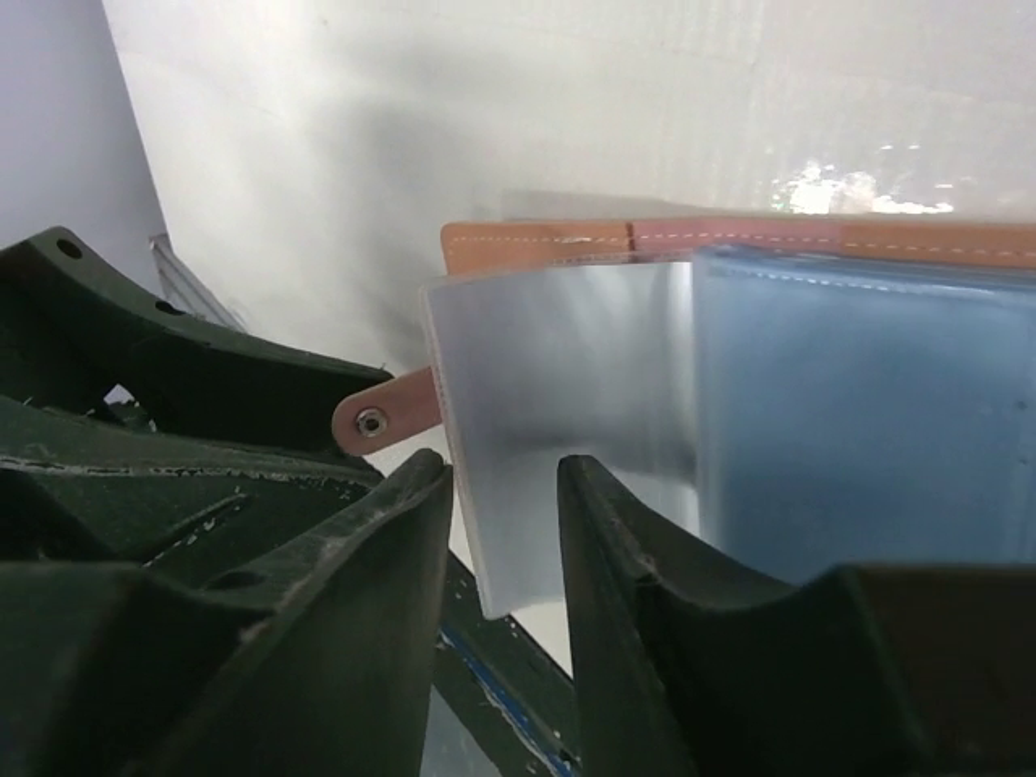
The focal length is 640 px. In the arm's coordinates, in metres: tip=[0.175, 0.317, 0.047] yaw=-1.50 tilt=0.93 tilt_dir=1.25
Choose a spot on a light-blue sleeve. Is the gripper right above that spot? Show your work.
Light-blue sleeve: pixel (858, 421)
Going straight down, the gripper lands at: (515, 457)
Error right in the picture ≈ 0.062 m
Error up in the picture ≈ 0.036 m
Picture right, in the arm's axes = (cos(yaw), sin(yaw)) = (cos(-1.50), sin(-1.50)) = (0.071, -0.997)
Picture up, in the arm's axes = (-sin(yaw), cos(yaw)) = (0.997, 0.071)
Move = error right * picture right + error up * picture up = 0.062 * (0.071, -0.997) + 0.036 * (0.997, 0.071) = (0.040, -0.059) m
New position = tip + move = (0.175, 0.317) + (0.040, -0.059) = (0.215, 0.258) m
Length of the move = sqrt(0.040^2 + (-0.059)^2) = 0.071 m
Lined up (within 0.02 m)? 0.071 >= 0.02, so no
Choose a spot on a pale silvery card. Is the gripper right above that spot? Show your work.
Pale silvery card: pixel (552, 405)
Going straight down, the gripper lands at: (515, 457)
Error right in the picture ≈ 0.002 m
Error up in the picture ≈ 0.012 m
Picture right, in the arm's axes = (cos(yaw), sin(yaw)) = (cos(-1.50), sin(-1.50)) = (0.071, -0.997)
Picture up, in the arm's axes = (-sin(yaw), cos(yaw)) = (0.997, 0.071)
Move = error right * picture right + error up * picture up = 0.002 * (0.071, -0.997) + 0.012 * (0.997, 0.071) = (0.012, -0.001) m
New position = tip + move = (0.175, 0.317) + (0.012, -0.001) = (0.187, 0.316) m
Length of the move = sqrt(0.012^2 + (-0.001)^2) = 0.012 m
Lined up (within 0.02 m)? 0.012 < 0.02, so yes
